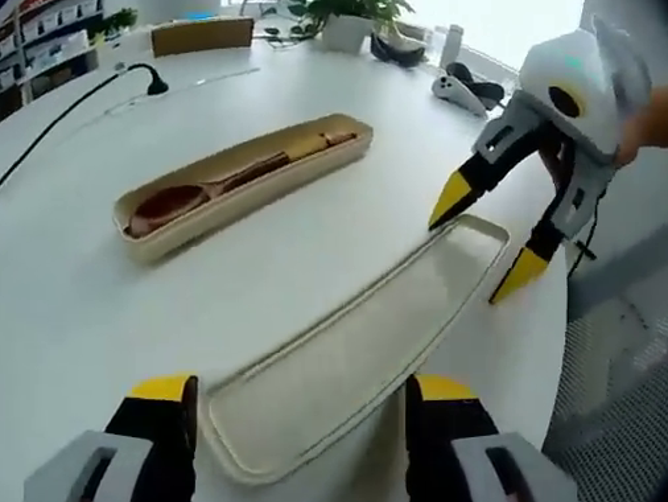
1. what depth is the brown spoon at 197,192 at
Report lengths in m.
0.168 m
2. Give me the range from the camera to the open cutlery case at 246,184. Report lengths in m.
0.174 m
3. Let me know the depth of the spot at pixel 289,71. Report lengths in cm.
45.6 cm
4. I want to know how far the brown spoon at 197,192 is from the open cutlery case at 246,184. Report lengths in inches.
1.3 in
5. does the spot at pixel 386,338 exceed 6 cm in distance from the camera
yes
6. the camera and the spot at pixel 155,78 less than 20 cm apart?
no
